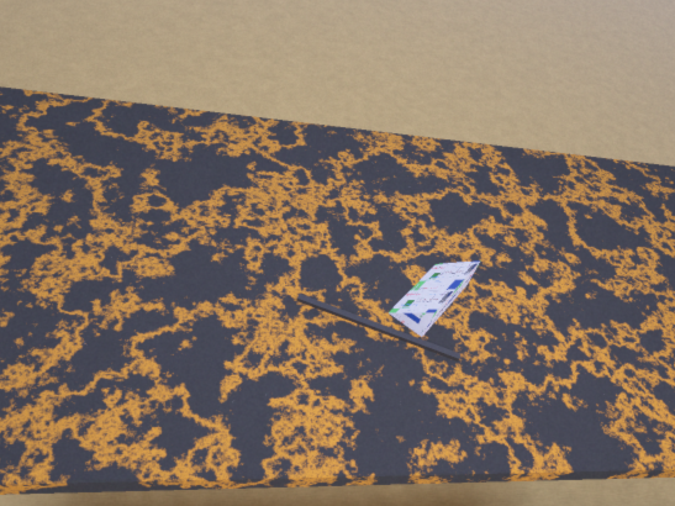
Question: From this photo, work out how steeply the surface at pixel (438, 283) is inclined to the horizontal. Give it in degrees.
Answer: 43

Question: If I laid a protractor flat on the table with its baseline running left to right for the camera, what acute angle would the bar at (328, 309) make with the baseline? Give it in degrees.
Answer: 18

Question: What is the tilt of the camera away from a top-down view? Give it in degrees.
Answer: 45

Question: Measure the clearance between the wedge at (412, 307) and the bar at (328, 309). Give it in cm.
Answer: 0.9

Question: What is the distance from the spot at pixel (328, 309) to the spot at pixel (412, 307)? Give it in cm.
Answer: 11.3

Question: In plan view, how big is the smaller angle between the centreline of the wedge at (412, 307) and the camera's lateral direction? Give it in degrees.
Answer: 52

